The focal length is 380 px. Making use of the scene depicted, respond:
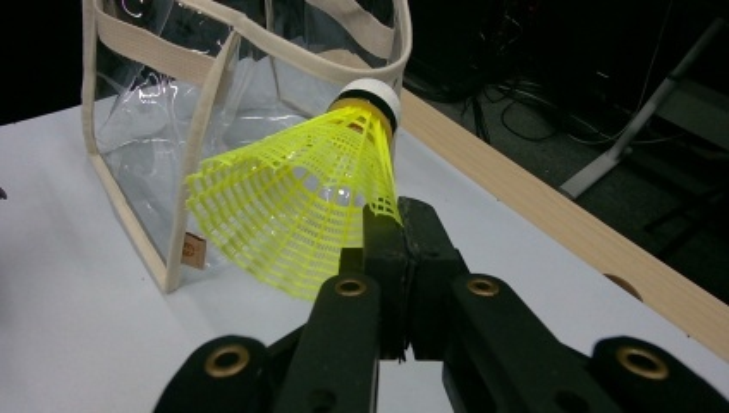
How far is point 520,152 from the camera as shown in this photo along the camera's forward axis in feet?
4.901

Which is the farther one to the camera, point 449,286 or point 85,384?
point 85,384

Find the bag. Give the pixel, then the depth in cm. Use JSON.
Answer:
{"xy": [155, 104], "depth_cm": 40.8}

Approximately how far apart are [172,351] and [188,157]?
143 mm

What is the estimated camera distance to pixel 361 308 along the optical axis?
6.5 cm

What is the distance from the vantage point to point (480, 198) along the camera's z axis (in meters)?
0.409

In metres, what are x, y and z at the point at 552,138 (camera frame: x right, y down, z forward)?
(0.795, -0.284, 1.568)

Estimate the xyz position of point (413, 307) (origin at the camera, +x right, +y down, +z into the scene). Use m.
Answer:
(0.011, 0.022, 0.080)

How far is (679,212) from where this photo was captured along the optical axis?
42.64 inches

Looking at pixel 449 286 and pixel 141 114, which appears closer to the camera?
pixel 449 286

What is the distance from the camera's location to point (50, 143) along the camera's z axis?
0.399 m

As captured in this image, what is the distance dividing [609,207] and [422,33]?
102.2 cm

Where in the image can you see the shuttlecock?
[301,195]

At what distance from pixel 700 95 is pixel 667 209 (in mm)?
395

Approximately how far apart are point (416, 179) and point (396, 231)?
33.5cm

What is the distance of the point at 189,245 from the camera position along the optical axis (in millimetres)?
286

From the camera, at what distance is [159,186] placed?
0.370 m

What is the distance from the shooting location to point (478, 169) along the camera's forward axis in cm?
47.1

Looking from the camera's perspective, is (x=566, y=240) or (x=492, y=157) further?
(x=492, y=157)
